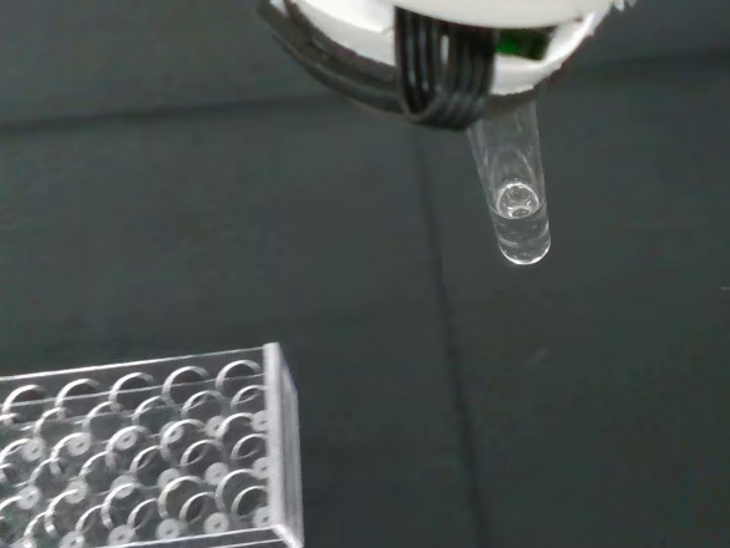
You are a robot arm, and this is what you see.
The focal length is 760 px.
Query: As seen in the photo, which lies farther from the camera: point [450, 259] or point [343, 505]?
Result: Point [450, 259]
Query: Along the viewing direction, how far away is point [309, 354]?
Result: Around 42.6 centimetres
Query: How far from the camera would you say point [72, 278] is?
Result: Around 45.3 centimetres
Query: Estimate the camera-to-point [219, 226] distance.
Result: Around 46.5 centimetres
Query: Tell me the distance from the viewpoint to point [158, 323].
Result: Around 43.8 centimetres
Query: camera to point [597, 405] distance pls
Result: Around 40.7 centimetres
